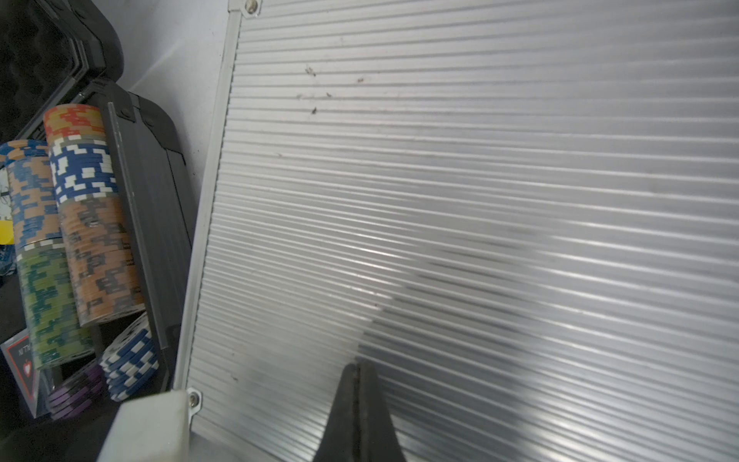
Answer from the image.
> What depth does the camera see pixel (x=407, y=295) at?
4 in
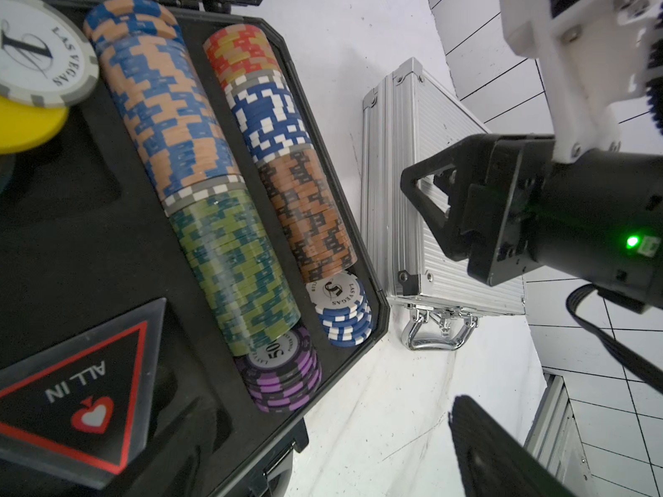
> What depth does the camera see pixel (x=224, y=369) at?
5 in
